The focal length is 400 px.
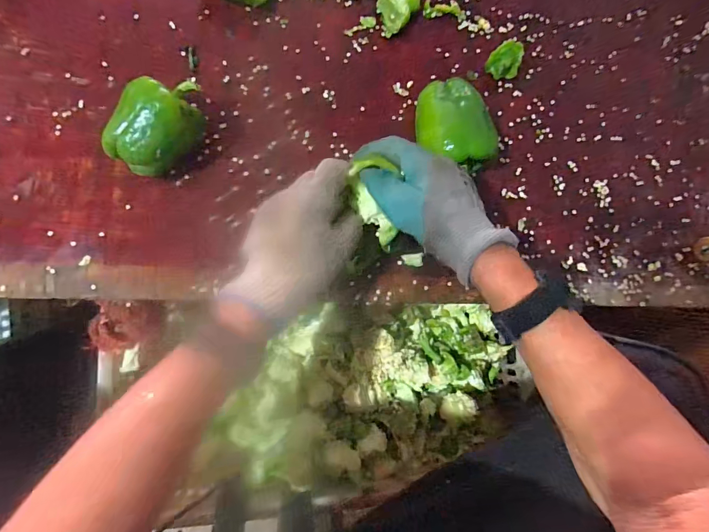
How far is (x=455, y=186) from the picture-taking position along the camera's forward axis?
1.047 ft

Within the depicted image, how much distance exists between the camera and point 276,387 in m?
0.48

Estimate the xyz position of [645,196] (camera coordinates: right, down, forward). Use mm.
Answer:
(331, -79, 454)

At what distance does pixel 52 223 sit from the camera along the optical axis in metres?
0.37

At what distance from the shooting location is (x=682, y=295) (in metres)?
0.44

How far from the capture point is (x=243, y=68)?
421mm

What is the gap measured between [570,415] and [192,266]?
34.5 cm

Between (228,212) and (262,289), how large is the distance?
13.6cm

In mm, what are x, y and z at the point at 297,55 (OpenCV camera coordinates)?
(-62, -229, 432)

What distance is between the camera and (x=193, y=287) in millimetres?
384

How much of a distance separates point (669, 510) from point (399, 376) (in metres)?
0.29

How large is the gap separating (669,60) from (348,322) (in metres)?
0.51

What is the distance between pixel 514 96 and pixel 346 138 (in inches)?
7.94

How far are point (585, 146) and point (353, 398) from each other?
1.294ft

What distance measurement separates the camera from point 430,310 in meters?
0.57

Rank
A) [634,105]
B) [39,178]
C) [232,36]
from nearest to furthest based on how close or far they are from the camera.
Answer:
[39,178]
[232,36]
[634,105]

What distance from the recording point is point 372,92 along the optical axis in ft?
1.43

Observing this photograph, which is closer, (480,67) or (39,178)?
(39,178)

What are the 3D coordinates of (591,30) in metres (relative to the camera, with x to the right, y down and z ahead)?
(0.278, -0.277, 0.469)

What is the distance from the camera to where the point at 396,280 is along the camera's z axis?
0.41 metres

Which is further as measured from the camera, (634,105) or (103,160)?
(634,105)

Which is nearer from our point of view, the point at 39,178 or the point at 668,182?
the point at 39,178

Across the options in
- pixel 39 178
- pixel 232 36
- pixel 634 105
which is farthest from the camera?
pixel 634 105
